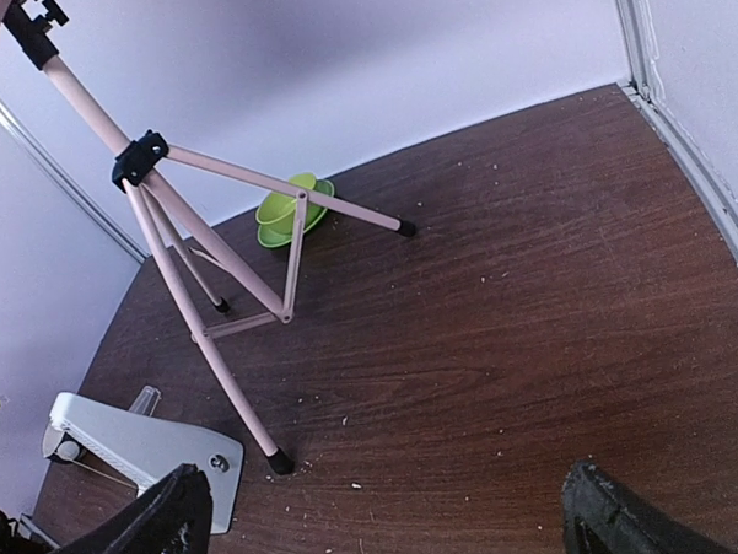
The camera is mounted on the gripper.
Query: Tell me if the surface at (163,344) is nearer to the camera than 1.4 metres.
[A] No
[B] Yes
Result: [B]
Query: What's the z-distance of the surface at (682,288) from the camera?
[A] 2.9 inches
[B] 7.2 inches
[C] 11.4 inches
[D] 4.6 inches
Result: [C]
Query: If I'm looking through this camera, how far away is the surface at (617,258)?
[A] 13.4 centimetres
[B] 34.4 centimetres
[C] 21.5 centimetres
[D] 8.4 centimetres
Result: [B]
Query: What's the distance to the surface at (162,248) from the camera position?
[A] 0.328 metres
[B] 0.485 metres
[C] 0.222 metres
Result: [A]
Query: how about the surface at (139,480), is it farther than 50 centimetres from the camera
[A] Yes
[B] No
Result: [B]
